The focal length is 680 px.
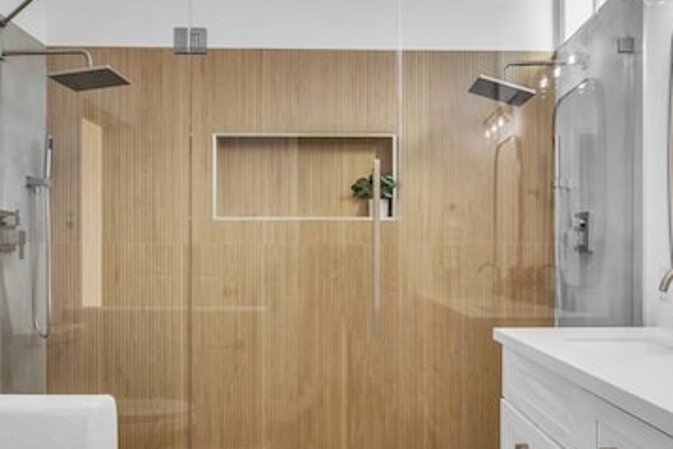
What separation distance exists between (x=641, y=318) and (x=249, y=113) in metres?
1.55

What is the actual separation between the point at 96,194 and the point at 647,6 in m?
1.99

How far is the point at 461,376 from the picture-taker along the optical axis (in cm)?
241

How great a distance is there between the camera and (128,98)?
244cm

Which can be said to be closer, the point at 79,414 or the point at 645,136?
the point at 79,414

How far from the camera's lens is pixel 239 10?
2.37 meters

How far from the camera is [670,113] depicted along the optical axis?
2.11m

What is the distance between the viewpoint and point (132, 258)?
2405mm

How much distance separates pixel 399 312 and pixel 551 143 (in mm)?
808

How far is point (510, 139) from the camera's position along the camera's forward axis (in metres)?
2.41

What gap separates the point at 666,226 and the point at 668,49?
0.56 meters

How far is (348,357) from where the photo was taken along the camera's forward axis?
2.42 m

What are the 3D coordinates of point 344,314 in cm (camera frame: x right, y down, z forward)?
(3, 33, 242)

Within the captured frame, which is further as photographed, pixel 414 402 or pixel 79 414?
pixel 414 402

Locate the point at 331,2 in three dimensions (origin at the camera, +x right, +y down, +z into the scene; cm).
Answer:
(-1, -77, 245)

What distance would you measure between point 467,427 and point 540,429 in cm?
77

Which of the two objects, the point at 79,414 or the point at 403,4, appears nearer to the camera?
the point at 79,414

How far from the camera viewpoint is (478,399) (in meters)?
2.40

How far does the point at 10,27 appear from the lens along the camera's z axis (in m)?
2.61

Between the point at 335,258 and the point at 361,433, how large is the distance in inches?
25.4

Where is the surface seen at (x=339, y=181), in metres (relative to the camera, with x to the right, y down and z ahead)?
(0.01, -0.15, 2.40)
